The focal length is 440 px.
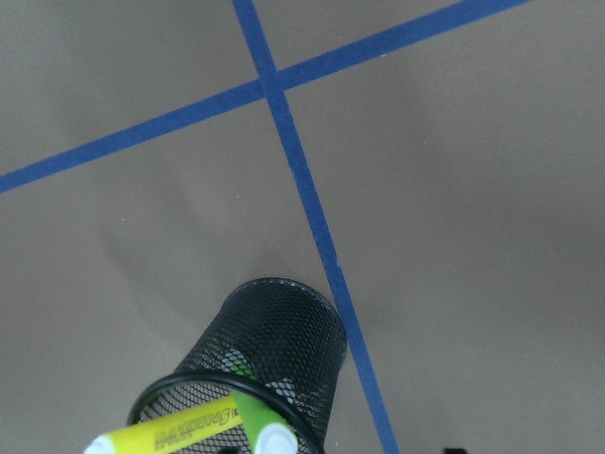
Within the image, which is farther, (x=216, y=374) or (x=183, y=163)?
(x=183, y=163)

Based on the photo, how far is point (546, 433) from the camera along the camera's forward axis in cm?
25.3

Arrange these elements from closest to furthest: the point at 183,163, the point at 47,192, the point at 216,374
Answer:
the point at 216,374 → the point at 183,163 → the point at 47,192

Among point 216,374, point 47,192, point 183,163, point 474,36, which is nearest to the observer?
point 216,374

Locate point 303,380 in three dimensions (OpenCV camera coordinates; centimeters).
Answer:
(0.1, 7.2, 20.2)

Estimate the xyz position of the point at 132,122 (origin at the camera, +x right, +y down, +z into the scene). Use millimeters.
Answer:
(-96, -58, 246)

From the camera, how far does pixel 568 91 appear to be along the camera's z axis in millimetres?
198

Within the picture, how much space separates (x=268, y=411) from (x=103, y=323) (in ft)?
0.568

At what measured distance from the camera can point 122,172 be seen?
0.847 ft

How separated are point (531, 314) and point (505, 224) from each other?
5.3 centimetres

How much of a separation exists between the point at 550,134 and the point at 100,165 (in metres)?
0.243

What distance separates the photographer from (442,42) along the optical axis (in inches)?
7.95

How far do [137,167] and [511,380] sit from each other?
248mm

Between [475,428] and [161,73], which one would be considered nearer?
[161,73]

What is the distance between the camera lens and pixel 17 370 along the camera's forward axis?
0.329 meters

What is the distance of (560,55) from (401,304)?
14.4 centimetres

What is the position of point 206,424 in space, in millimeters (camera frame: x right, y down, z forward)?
(-41, 84, 184)

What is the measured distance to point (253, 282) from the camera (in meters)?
0.260

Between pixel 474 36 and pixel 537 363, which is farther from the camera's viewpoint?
pixel 537 363

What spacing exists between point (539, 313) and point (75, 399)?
1.057ft

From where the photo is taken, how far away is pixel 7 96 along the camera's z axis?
258 millimetres

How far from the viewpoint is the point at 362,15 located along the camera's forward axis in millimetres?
205

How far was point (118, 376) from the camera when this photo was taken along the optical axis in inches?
12.18
